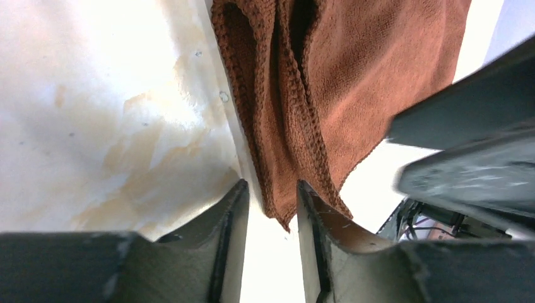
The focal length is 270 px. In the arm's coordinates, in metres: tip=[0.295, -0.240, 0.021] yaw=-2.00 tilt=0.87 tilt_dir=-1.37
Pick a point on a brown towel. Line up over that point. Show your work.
Brown towel: at (335, 61)
Where the gripper would land: (268, 184)
Gap right in the image ≈ 0.053 m
Gap up in the image ≈ 0.063 m
Image right, in the arm's axes = (cos(yaw), sin(yaw)) = (cos(-2.00), sin(-2.00)) = (-0.416, -0.909)
Image up, in the arm's axes = (-sin(yaw), cos(yaw)) = (0.909, -0.416)
Move = gap right * image right + gap up * image up = 0.053 * (-0.416, -0.909) + 0.063 * (0.909, -0.416) = (0.035, -0.074) m
Goal = tip + move = (0.295, -0.240) + (0.035, -0.074) = (0.330, -0.314) m
Distance to move = sqrt(0.035^2 + (-0.074)^2) = 0.082 m
Lined up before the move (within 0.02 m)? 0.082 >= 0.02, so no
